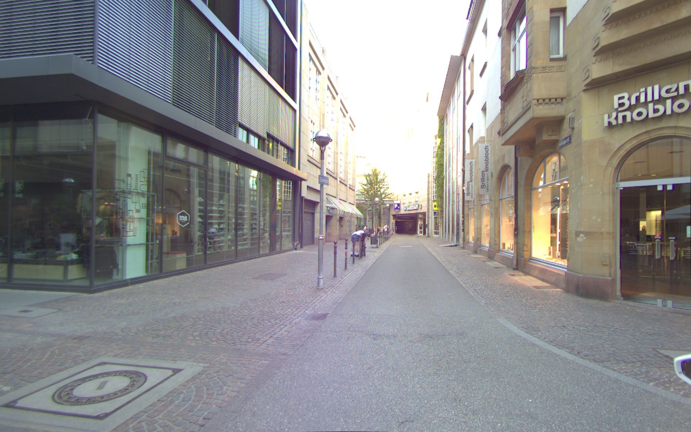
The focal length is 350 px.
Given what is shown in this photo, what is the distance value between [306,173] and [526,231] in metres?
14.9

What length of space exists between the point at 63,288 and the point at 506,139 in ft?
38.7

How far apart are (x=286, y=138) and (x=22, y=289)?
12911 millimetres

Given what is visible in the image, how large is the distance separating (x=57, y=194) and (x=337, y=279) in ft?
60.9

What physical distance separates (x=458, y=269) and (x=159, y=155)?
30.7ft

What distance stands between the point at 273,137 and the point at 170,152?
6.98 metres

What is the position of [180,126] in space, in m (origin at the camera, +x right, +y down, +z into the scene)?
(-4.50, -2.37, 9.52)

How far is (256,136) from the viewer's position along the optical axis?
15.0 metres

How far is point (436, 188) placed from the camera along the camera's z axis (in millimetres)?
37012

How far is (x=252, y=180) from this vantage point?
55.1 feet

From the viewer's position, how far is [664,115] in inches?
250

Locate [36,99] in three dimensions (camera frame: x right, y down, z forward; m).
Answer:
(-6.54, -2.39, 7.43)

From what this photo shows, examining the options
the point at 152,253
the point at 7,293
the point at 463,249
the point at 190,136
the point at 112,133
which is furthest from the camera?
the point at 463,249

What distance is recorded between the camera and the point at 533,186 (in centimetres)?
1109

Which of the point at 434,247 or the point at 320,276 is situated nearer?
the point at 320,276

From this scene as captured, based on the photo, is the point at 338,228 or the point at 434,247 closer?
the point at 434,247

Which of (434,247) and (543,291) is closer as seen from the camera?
(543,291)

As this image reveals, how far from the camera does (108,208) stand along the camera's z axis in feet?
26.9

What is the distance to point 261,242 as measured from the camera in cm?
1632

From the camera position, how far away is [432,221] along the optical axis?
45705 millimetres

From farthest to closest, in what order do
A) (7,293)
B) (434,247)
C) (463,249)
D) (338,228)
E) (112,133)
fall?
(338,228) > (434,247) > (463,249) > (112,133) > (7,293)

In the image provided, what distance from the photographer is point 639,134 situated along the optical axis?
6642 millimetres

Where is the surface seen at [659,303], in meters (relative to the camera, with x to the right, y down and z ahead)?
(5.68, 1.49, 6.47)
